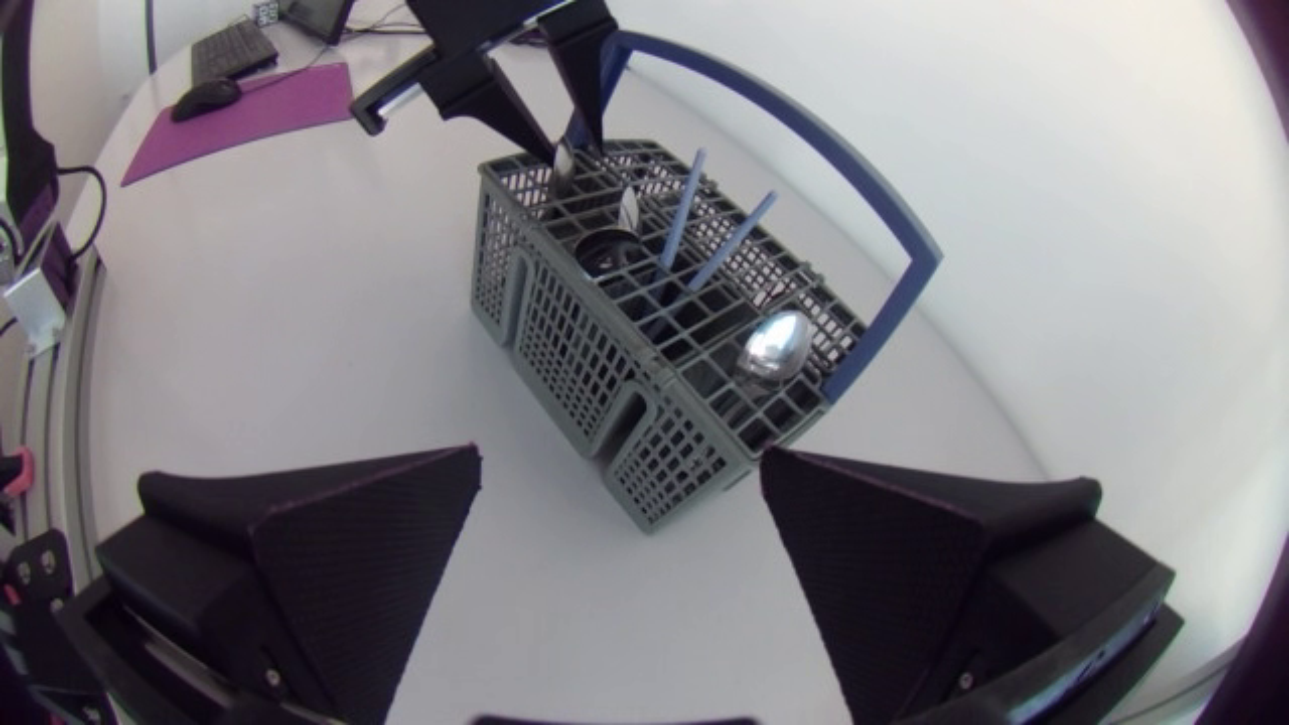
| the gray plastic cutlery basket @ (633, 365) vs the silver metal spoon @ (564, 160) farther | The silver metal spoon |
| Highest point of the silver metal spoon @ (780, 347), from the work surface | 15.3 cm |
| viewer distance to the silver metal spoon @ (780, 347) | 18.3 cm |
